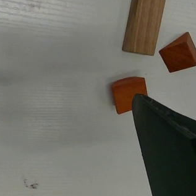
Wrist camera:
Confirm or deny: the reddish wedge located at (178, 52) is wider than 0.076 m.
No
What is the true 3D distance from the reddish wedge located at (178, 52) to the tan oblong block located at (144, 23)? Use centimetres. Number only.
5.2
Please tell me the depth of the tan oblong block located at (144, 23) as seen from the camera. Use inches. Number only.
9.3
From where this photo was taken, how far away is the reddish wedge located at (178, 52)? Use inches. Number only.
9.9
